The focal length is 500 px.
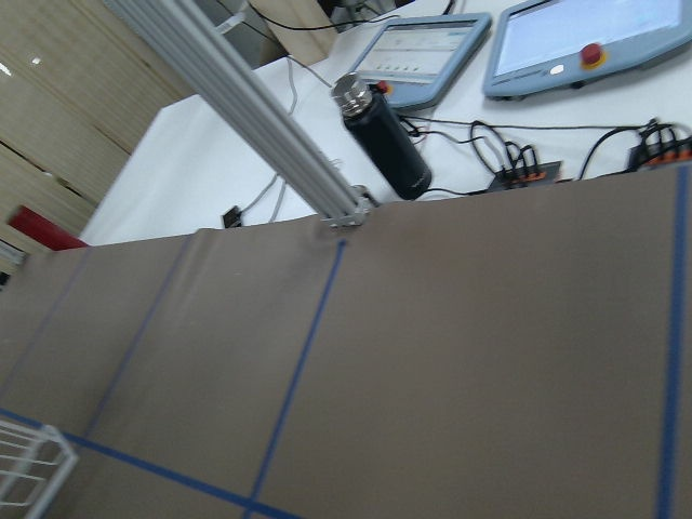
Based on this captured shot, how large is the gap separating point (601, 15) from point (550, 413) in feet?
2.07

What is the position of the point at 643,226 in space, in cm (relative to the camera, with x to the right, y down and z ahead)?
(28.6, -3.0, 47.8)

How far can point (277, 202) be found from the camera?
39.90 inches

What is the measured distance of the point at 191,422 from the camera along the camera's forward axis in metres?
0.69

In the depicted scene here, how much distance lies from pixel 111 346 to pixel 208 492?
42.1 centimetres

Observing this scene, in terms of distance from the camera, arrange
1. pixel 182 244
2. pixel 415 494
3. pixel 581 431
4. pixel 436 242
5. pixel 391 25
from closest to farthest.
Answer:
pixel 581 431, pixel 415 494, pixel 436 242, pixel 182 244, pixel 391 25

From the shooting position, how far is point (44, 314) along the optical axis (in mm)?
1159

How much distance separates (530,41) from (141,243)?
33.53 inches

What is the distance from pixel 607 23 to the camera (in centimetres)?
74.0

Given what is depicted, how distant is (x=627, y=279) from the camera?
461mm

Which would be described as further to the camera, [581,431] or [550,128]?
[550,128]

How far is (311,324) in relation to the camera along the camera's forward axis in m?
0.66

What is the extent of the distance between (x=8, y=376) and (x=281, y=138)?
0.92m

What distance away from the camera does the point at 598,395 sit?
424mm

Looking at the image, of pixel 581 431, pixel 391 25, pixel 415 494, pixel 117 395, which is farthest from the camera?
pixel 391 25

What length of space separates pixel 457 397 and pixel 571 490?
127mm

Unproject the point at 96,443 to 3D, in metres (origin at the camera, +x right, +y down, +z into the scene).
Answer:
(-0.392, 0.293, 0.782)

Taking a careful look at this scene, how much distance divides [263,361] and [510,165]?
43.8cm

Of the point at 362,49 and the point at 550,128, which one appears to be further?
the point at 362,49

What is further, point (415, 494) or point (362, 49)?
point (362, 49)

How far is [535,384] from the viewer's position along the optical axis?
1.503 feet

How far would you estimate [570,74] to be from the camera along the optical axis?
0.73 m

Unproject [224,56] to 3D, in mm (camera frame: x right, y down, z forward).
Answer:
(-130, -214, 531)
